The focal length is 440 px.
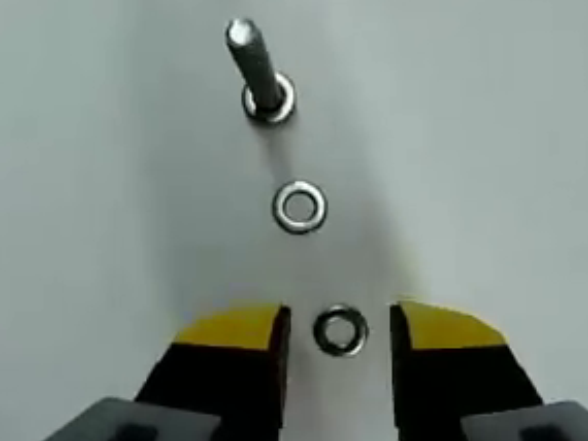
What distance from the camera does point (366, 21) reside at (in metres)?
0.158

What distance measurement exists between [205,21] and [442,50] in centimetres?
9.8

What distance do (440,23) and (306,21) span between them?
0.055m

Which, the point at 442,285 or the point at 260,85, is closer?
the point at 260,85

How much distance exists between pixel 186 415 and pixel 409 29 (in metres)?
0.154

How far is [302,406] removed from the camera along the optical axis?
15.3 centimetres

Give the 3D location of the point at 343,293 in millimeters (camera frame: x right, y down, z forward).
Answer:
(17, 27, 154)

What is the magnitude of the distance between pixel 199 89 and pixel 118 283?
0.083 metres

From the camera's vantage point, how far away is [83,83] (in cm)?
16.6

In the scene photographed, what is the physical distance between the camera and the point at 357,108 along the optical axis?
0.513ft

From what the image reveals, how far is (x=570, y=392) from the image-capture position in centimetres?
14.5

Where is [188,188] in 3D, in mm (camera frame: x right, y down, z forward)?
(-39, -11, 160)

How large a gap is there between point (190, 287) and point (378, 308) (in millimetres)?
68

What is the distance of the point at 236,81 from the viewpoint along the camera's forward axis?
16.0cm

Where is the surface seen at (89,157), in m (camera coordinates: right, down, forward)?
(-0.084, -0.022, 0.164)

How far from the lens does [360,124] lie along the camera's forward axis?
156mm

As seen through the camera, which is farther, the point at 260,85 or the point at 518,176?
the point at 518,176

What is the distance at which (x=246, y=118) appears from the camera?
159 mm

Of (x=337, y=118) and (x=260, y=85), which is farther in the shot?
(x=337, y=118)

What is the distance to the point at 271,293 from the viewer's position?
156mm

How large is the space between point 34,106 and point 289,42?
0.120 m
